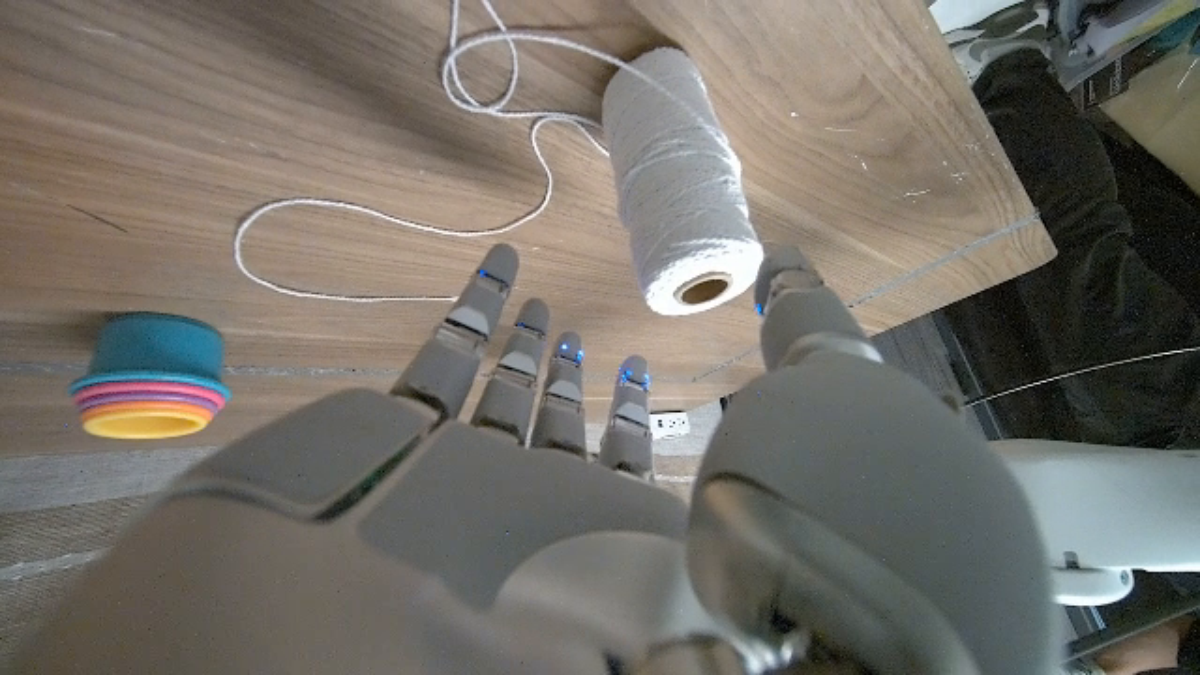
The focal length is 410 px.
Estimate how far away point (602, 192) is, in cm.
25.7
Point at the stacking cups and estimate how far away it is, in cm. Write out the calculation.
Location: (152, 372)
Opposite edges: (150, 314), (150, 439)
Span in the image = 439 − 314 = 125 px
True span ≈ 7.9 cm
Depth = focal length × true span / span in the image = 410 × 7.9 / 125 = 25.9 cm
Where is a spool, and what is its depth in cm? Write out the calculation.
Location: (679, 179)
Opposite edges: (616, 196), (740, 164)
Span in the image = √((740 − 616)² + (196 − 164)²) = 128 px
True span ≈ 5.1 cm
Depth = focal length × true span / span in the image = 410 × 5.1 / 128 = 16.3 cm
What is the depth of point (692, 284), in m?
0.164
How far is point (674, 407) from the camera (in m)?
0.931
